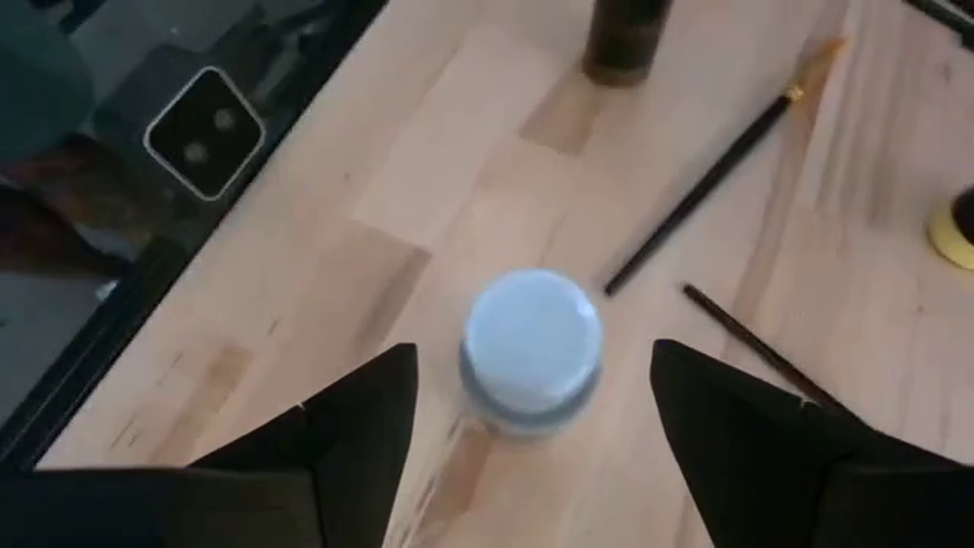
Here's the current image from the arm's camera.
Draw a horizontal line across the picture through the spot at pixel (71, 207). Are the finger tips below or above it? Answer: Below
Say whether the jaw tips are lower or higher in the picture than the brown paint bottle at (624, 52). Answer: Lower
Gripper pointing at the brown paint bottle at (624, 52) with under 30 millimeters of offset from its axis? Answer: No
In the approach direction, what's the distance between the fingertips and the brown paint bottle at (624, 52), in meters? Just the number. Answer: 0.148
